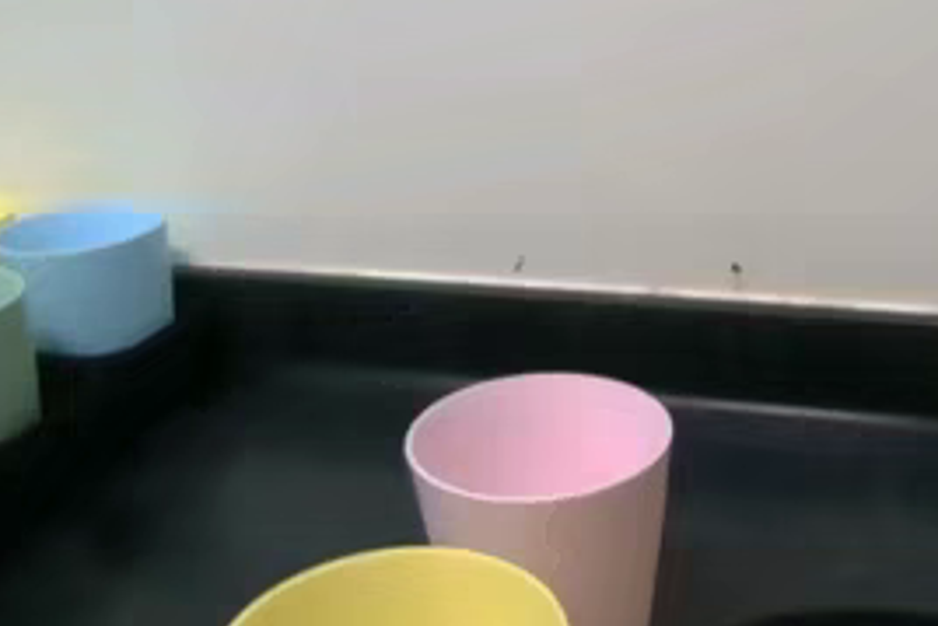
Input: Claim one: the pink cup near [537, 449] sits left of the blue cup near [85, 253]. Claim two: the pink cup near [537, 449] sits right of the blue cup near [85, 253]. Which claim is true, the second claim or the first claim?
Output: the second claim
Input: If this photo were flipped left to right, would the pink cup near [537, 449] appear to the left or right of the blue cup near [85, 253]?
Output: left
